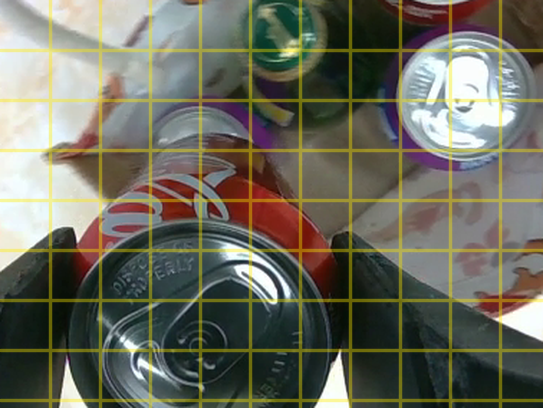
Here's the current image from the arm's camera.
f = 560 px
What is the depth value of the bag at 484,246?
Looking through the camera, the bag at 484,246 is about 10.1 inches away.
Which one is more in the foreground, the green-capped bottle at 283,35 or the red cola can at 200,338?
In the depth comparison of the green-capped bottle at 283,35 and the red cola can at 200,338, the closer one is the red cola can.
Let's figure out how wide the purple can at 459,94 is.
In reality, the purple can at 459,94 is 2.3 inches wide.
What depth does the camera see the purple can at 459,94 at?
The camera is separated from the purple can at 459,94 by 9.2 inches.
